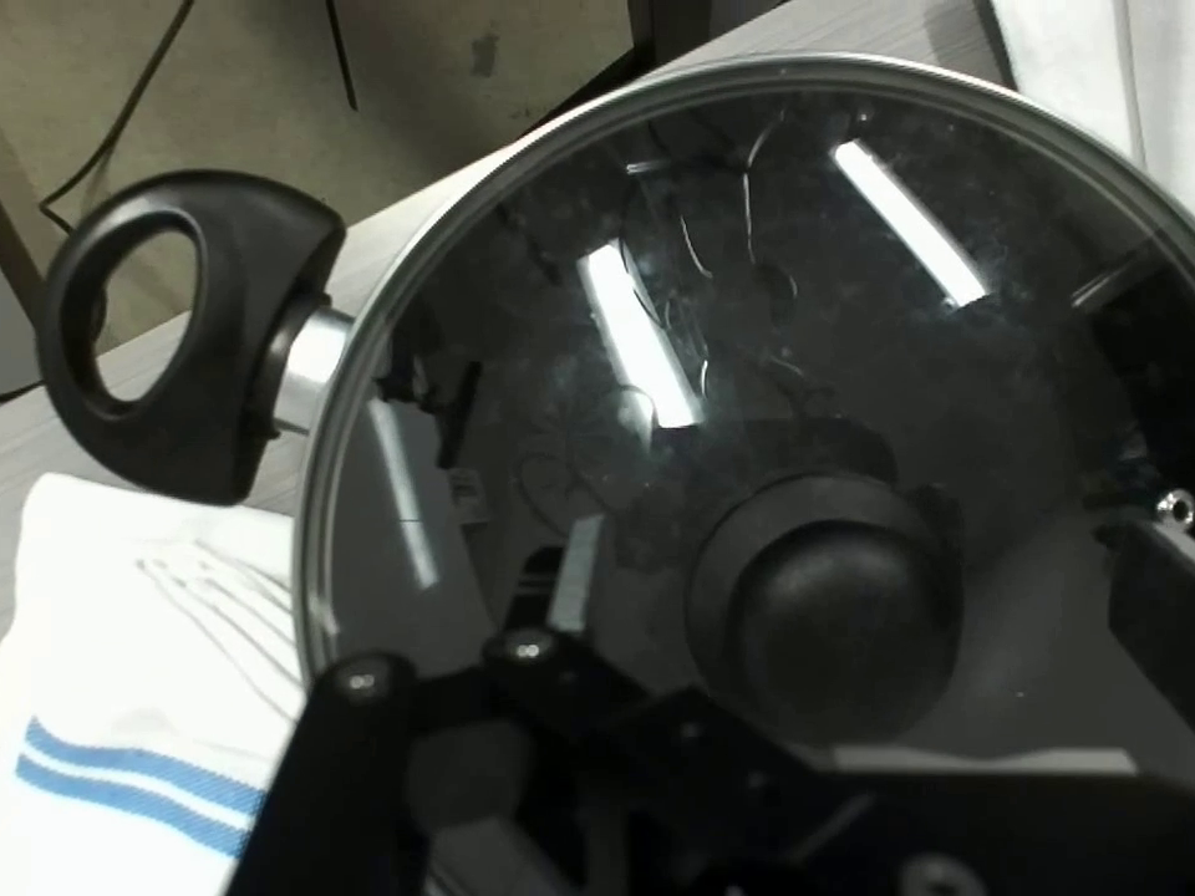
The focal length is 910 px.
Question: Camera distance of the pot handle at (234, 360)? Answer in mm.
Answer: 222mm

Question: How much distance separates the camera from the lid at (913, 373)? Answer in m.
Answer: 0.211m

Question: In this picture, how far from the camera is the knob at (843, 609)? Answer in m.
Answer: 0.170m

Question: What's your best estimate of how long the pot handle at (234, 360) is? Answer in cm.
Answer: 7.8cm

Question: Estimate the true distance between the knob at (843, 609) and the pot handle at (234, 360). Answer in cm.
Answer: 15.7cm

